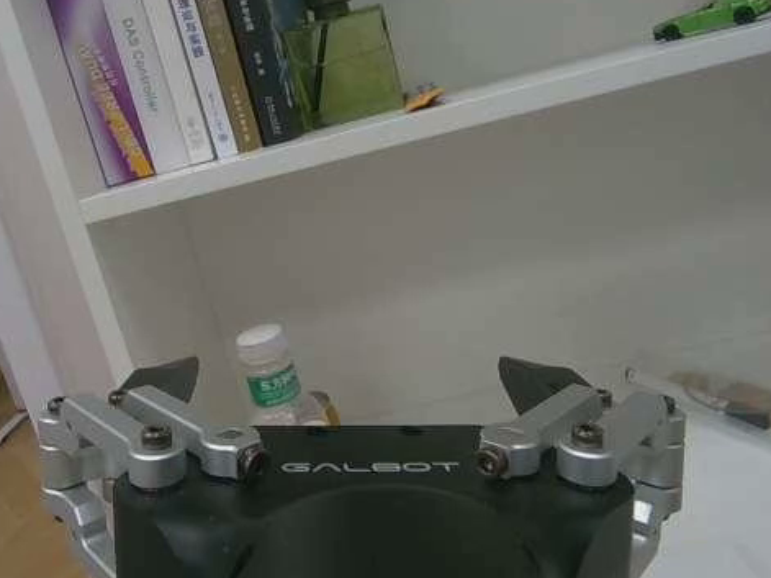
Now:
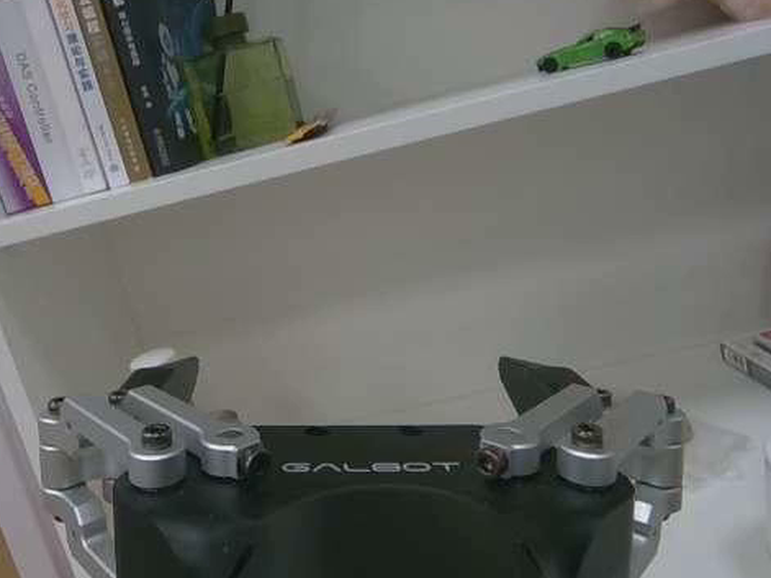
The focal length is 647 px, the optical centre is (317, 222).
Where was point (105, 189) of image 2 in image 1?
[212, 159]
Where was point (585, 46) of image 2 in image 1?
[708, 12]
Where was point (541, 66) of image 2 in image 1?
[658, 34]
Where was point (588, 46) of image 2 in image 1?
[712, 12]
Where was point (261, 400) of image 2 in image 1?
[337, 383]
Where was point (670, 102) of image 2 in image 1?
[765, 77]
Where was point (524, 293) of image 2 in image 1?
[610, 273]
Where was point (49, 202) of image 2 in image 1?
[152, 173]
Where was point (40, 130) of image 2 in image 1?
[144, 99]
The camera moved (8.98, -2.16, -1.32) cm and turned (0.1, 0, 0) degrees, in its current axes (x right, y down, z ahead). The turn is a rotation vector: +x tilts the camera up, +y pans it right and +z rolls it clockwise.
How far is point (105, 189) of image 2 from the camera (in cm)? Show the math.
Same point in image 1: (212, 159)
Lens distortion: small
Corrected for the turn = (212, 159) rotated by (-0.1, 0, 0) degrees = (212, 160)
Disparity in x = 212 − 105 = 107 px
Pixels from centre = 212 − 317 = -105 px
Depth = (focal length × move right − pixels from centre × move ahead) / disparity = (647 × 8.98 − (-105) × (-1.32)) / 107 = (5810.06 − 138.6) / 107 = 5671.46 / 107 = 53.0 cm
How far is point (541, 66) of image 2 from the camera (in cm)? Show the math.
Same point in image 1: (658, 34)
Lens distortion: small
Corrected for the turn = (658, 34) rotated by (-0.1, 0, 0) degrees = (658, 35)
Disparity in x = 658 − 541 = 117 px
Pixels from centre = 658 − 317 = 341 px
Depth = (focal length × move right − pixels from centre × move ahead) / disparity = (647 × 8.98 − 341 × (-1.32)) / 117 = (5810.06 − (-450.12)) / 117 = 6260.18 / 117 = 53.5 cm
